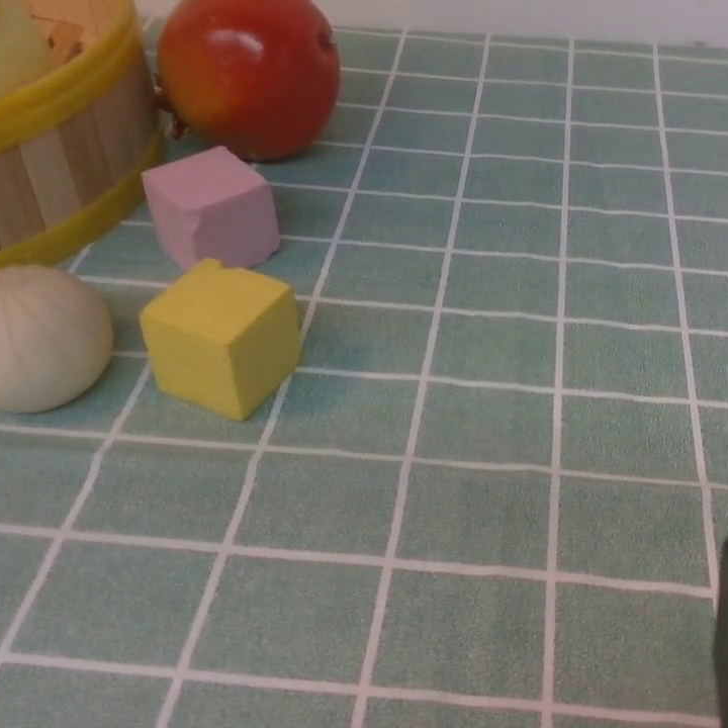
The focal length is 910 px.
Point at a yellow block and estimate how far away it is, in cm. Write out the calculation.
Pixel: (219, 322)
Opposite edges: (145, 307), (296, 365)
Apparent span = sqrt((296 - 145)**2 + (365 - 307)**2) = 162 px
True span ~ 5.3 cm
Depth = focal length * true span / apparent span = 910 * 5.3 / 162 = 29.8 cm
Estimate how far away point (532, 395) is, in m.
0.323
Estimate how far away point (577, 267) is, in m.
0.379
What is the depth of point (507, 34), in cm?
53.7
